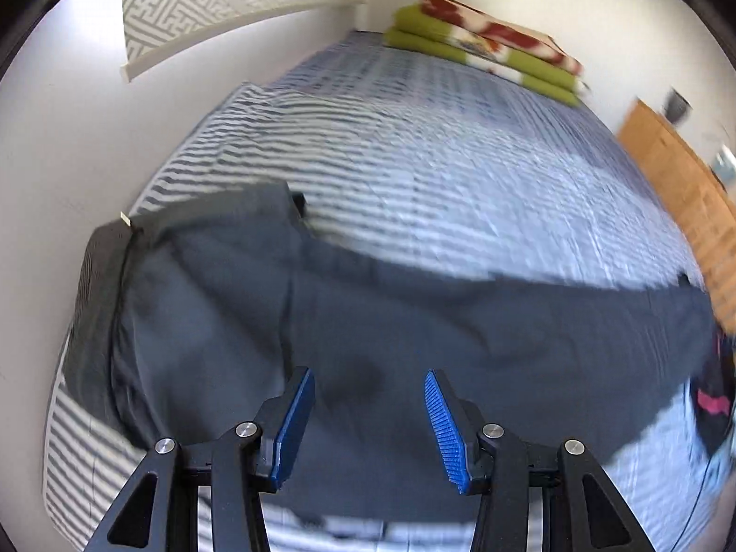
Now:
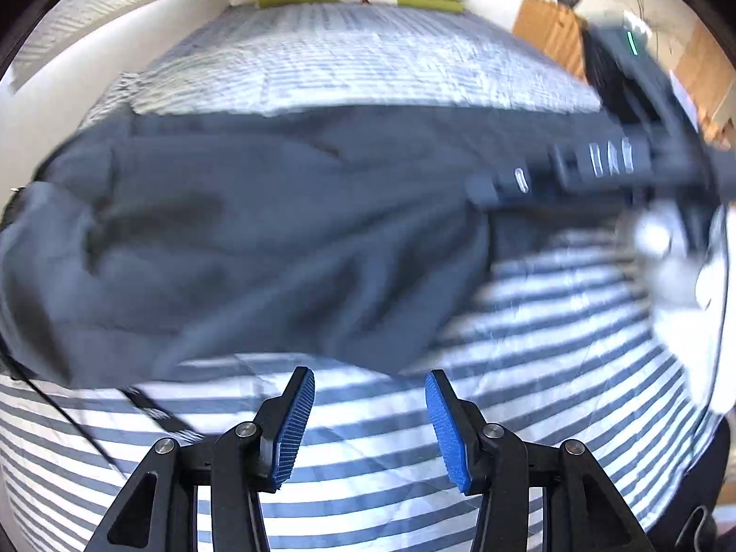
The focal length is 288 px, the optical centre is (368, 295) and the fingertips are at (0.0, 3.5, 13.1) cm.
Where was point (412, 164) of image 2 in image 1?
[534, 361]
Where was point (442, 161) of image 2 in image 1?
[554, 358]
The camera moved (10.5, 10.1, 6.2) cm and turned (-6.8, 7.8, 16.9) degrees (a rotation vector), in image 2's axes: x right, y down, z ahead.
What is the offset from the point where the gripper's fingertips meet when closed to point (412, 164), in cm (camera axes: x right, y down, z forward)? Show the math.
Match in image 1: (534, 361)
Lens distortion: too large to triangulate
Depth by eye ≈ 22.5 cm
Right of the camera ≈ 3.8 cm
Down from the camera ≈ -11.2 cm
From the fingertips = (right, down, depth) - fingertips = (3.8, -11.2, 22.5) - (0.0, 3.5, 13.1) = (3.8, -14.7, 9.4) cm
Would the fingertips close on that exact spot? no
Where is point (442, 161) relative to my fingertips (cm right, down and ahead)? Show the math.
Match in image 1: (554, 358)
Lens distortion: too large to triangulate
Depth by eye ≈ 23.2 cm
Right of the camera ≈ 6.7 cm
Down from the camera ≈ -12.0 cm
From the fingertips = (right, down, depth) - fingertips = (6.7, -12.0, 23.2) - (0.0, 3.5, 13.1) = (6.7, -15.5, 10.1) cm
Would the fingertips close on that exact spot? no
